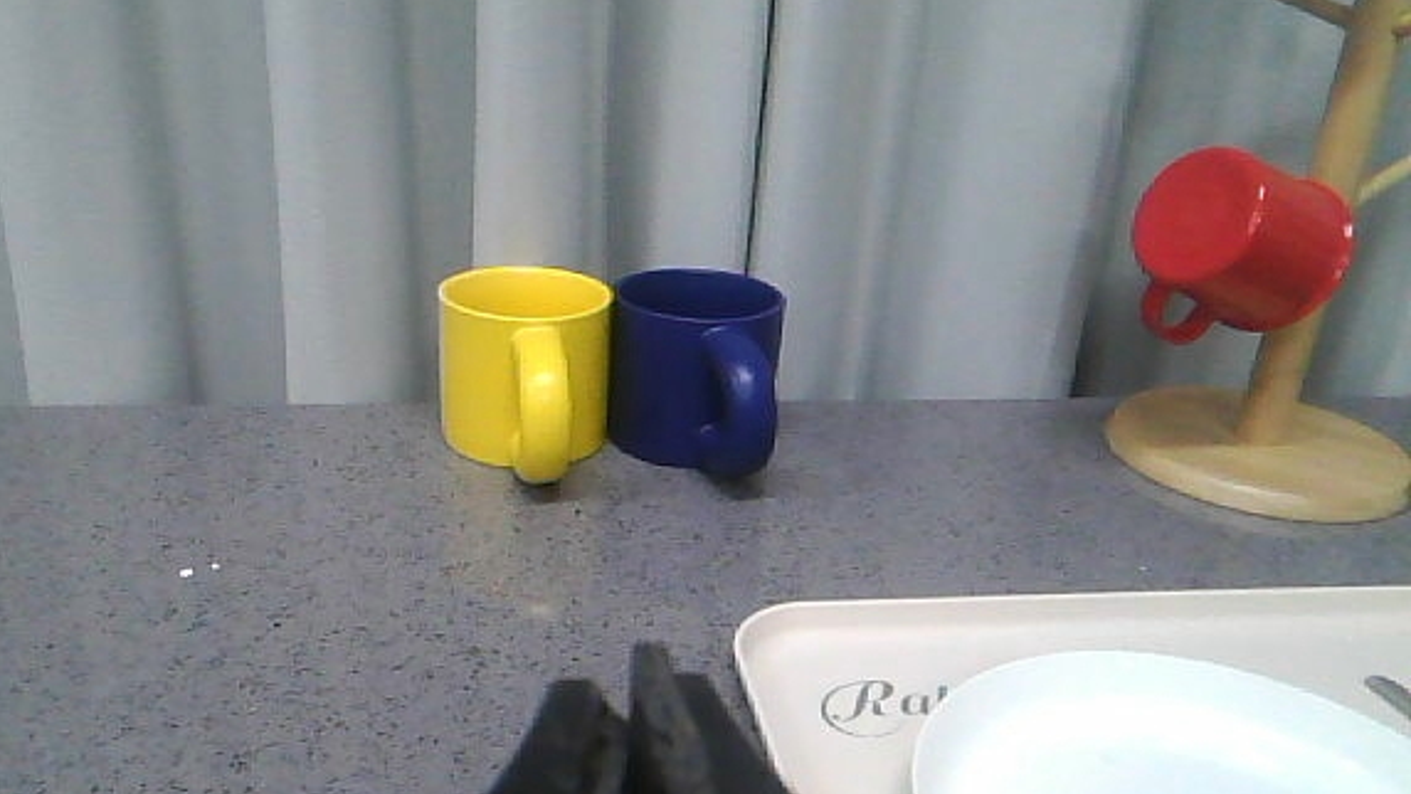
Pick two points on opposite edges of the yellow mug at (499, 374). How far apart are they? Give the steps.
True span ≈ 8.2 cm
Edges: (442, 374), (605, 374)
Span in the image = 605 − 442 = 163 px
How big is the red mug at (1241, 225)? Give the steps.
True span ≈ 8.6 cm
Edges: (1232, 149), (1255, 330)
Span in the image = √((1255 − 1232)² + (330 − 149)²) = 182 px
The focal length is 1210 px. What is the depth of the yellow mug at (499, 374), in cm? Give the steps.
Distance from the camera = focal length × true span / span in the image = 1210 × 8.2 / 163 = 60.9 cm
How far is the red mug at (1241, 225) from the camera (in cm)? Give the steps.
Distance from the camera = focal length × true span / span in the image = 1210 × 8.6 / 182 = 57.2 cm
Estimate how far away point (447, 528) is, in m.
0.55
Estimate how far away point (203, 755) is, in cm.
40.5
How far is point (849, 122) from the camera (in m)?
0.64
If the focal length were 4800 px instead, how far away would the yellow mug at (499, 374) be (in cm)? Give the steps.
Distance from the camera = focal length × true span / span in the image = 4800 × 8.2 / 163 = 241.5 cm
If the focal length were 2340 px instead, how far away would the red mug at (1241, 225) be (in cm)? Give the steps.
Distance from the camera = focal length × true span / span in the image = 2340 × 8.6 / 182 = 110.6 cm
